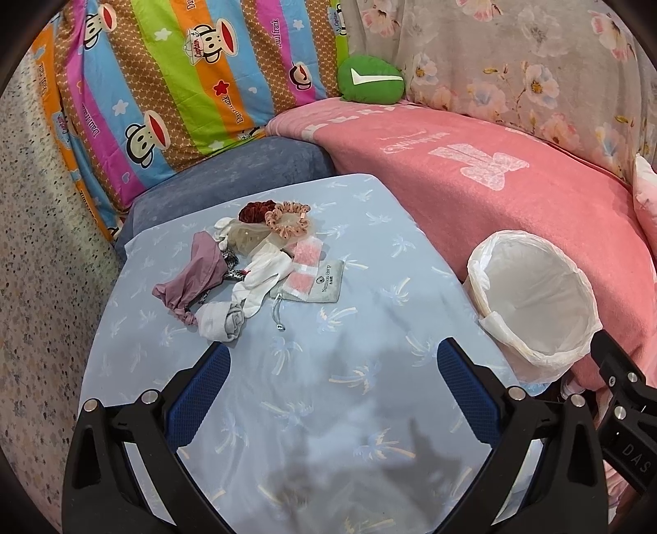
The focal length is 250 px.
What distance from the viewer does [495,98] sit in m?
0.704

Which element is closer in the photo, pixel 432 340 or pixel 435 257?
pixel 432 340

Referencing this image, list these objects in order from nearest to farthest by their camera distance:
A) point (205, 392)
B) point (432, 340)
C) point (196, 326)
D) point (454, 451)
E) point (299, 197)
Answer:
point (205, 392) → point (454, 451) → point (432, 340) → point (196, 326) → point (299, 197)

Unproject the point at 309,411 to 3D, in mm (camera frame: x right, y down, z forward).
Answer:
(-26, 151, 237)

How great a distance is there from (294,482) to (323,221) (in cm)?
41.3

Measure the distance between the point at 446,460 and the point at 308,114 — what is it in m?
1.189

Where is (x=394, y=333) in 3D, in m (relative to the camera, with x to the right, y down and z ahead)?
(0.073, 0.077, 0.292)

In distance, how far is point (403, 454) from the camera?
193mm

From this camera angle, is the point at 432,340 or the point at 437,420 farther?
the point at 432,340

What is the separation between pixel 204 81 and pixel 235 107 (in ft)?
0.634

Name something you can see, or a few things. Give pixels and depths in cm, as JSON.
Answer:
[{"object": "mauve cloth pouch", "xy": [193, 275], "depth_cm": 32.5}, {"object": "pink blanket", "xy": [493, 189], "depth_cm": 42.1}, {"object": "white bag", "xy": [534, 304], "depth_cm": 39.4}, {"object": "light blue palm-print cover", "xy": [329, 394], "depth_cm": 24.8}, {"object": "green cushion", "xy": [370, 78], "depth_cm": 100.3}, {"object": "dark red scrunchie", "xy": [257, 212], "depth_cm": 40.0}]

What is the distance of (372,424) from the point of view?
0.219m

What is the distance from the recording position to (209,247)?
345 millimetres

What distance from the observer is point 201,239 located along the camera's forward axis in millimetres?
358

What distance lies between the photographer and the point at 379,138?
65.2cm

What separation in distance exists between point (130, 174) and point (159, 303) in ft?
2.330

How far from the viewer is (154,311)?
357 mm

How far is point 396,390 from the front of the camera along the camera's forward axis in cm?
24.3
